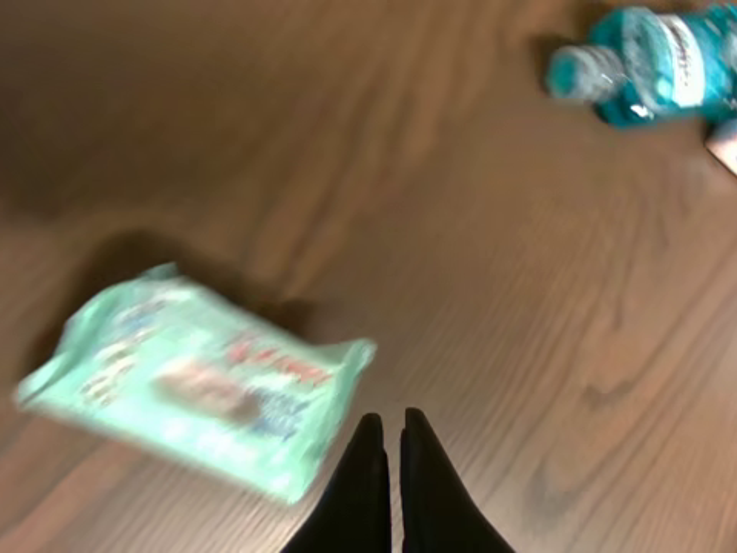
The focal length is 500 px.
Report the point-to-point distance between the spot at pixel (57, 119) and the spot at pixel (181, 188). (Unit: centimeters)
5.8 cm

What is the depth value of the spot at pixel (181, 188) in centimeters?
23.7 cm

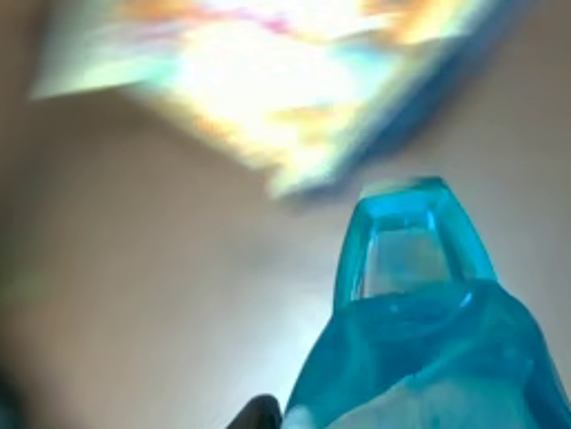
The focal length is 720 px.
Report the point-to-point distance between the spot at pixel (123, 78) and the spot at pixel (258, 81). (Unit: centimeters)
7.7 cm

What is the depth value of the spot at pixel (543, 225) in centimeters?
31.5 cm

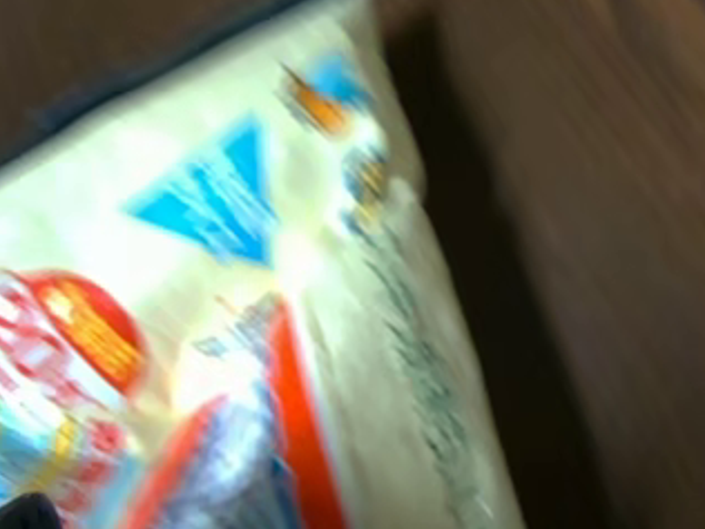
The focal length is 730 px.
Report the point-to-point distance between the spot at pixel (556, 97) and the spot at pixel (324, 61). (Unit: centimeters)
6.1 cm

What is the depth value of the spot at pixel (632, 30) in centimeters?
17.2 cm

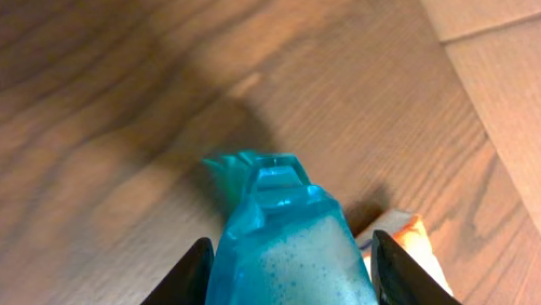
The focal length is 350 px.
Report the point-to-point distance between the spot at pixel (301, 138) and the spot at pixel (183, 242). (Unit: centimeters)
9.2 cm

What is the depth value of the spot at pixel (351, 201) in centimeters?
23.8 cm

